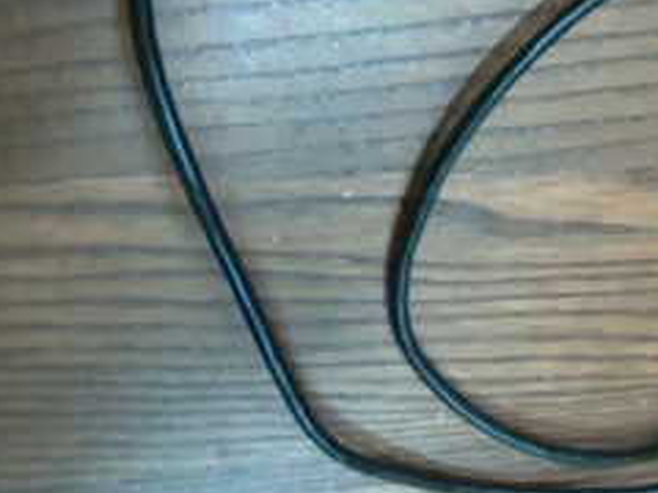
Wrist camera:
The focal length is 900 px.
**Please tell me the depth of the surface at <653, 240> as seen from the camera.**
~22.7 centimeters

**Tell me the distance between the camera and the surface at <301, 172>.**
~20.5 centimeters

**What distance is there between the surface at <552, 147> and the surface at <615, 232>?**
~2.9 centimeters

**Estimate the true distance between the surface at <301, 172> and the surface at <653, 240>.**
~9.4 centimeters

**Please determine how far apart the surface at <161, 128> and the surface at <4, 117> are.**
~3.2 centimeters

